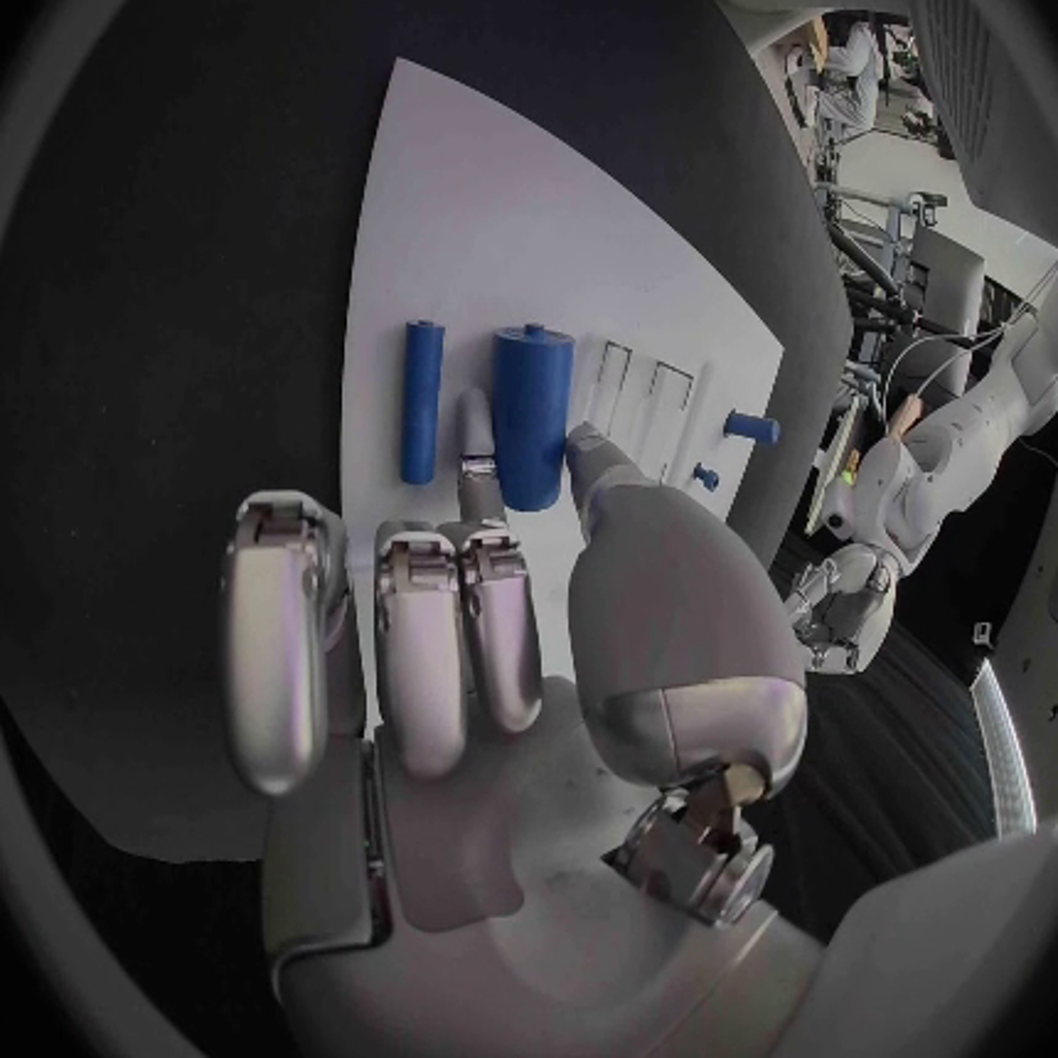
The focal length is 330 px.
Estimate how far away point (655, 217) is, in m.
0.154
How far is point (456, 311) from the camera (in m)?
0.122
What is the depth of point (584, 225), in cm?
13.5
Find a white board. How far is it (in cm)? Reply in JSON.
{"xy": [476, 220], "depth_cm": 11.1}
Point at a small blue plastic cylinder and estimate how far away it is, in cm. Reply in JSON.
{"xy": [532, 365], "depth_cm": 11.7}
